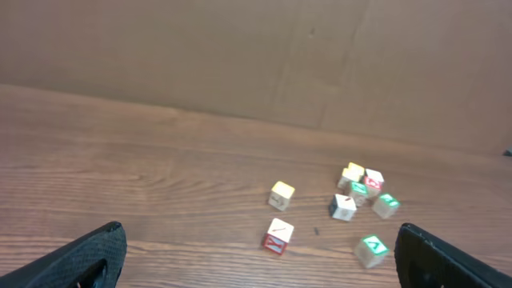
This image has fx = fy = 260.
The TCP, moving up or down in the tool frame to center on the white-faced block at <370, 251>, needs to go 0.216m down.
The left/right gap between the gripper fingers and the white-faced block at <370, 251> measures 0.157m to the right.
